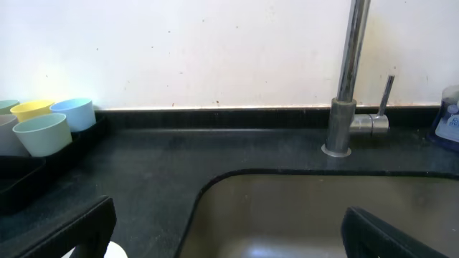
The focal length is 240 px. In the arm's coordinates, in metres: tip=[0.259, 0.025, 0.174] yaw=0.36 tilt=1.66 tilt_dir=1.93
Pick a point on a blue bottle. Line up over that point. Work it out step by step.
Blue bottle: pixel (447, 117)
Going straight down, the gripper lands: below the image
Gap right in the image ≈ 0.317 m
Gap up in the image ≈ 0.286 m
Image right, in the arm's axes = (cos(yaw), sin(yaw)) = (cos(0.36), sin(0.36)) = (0.936, 0.352)
Image up, in the arm's axes = (-sin(yaw), cos(yaw)) = (-0.352, 0.936)
Move = gap right × image right + gap up × image up = 0.317 × (0.936, 0.352) + 0.286 × (-0.352, 0.936) = (0.196, 0.379) m
Goal = tip + move = (0.259, 0.025) + (0.196, 0.379) = (0.455, 0.404) m
Distance to move = √(0.196² + 0.379²) = 0.427 m
Lined up already (within 0.02 m)? 0.427 ≥ 0.02, so no
